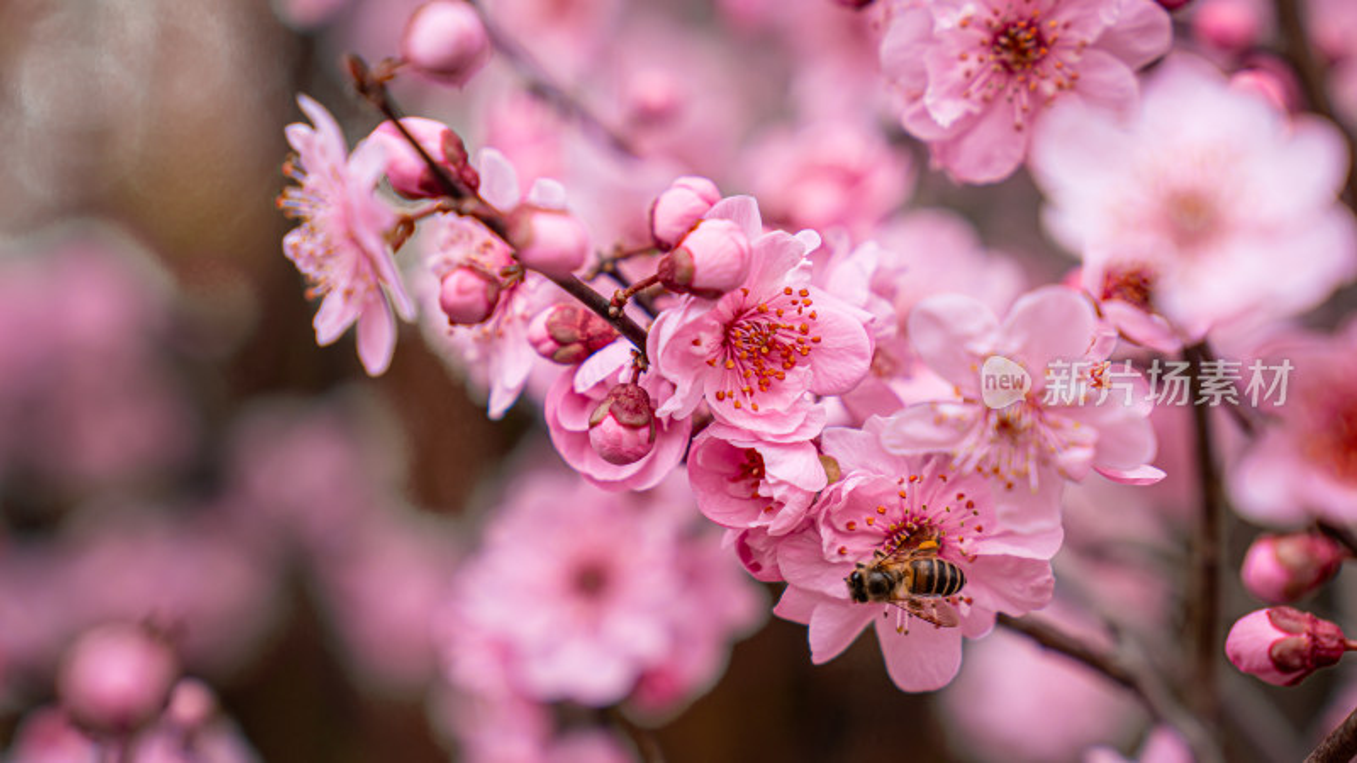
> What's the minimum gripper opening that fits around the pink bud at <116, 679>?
I'd put it at 1.3 centimeters.
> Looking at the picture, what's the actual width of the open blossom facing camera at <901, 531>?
Somewhere near 2.3 centimeters.
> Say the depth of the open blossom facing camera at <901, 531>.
Estimated at 13.5 centimeters.
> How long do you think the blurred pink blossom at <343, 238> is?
Probably 2.5 centimeters.
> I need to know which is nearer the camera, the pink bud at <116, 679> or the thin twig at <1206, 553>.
The thin twig is closest.
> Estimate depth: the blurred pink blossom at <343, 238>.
Around 14.3 centimeters.
